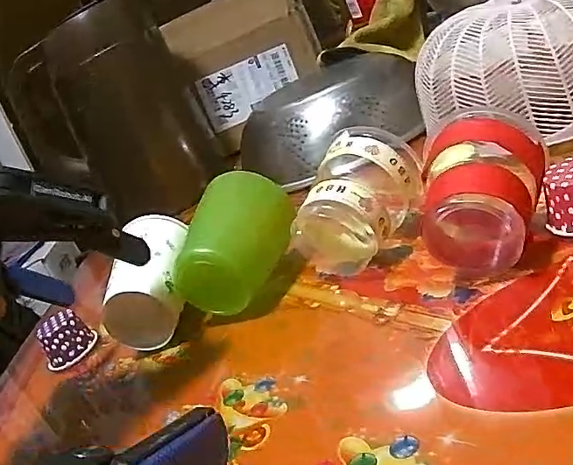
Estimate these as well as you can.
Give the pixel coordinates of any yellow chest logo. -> No yellow chest logo in view
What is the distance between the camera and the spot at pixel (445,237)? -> 31.8 centimeters
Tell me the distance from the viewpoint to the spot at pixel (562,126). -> 41.3 centimeters
